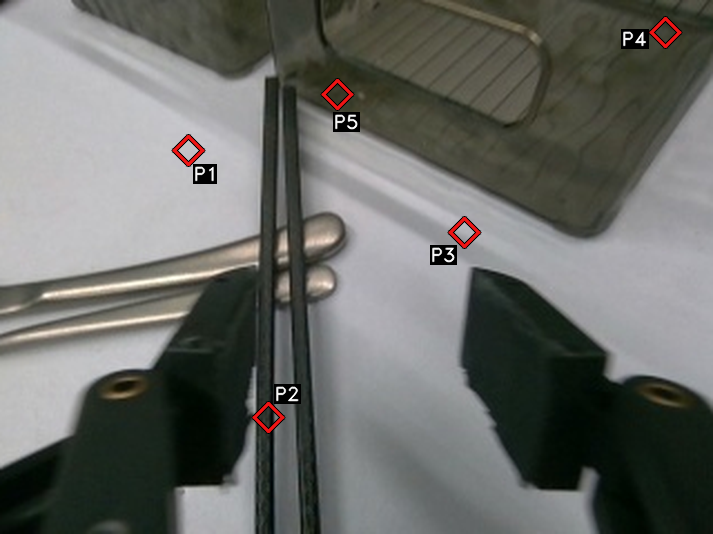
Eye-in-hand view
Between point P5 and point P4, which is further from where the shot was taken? point P5
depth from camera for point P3 17.4 cm from the camera.
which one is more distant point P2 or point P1 Point P1, by depth.
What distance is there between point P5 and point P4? It's about 11.2 cm.
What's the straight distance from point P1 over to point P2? Roughly 12.4 cm in a straight line.
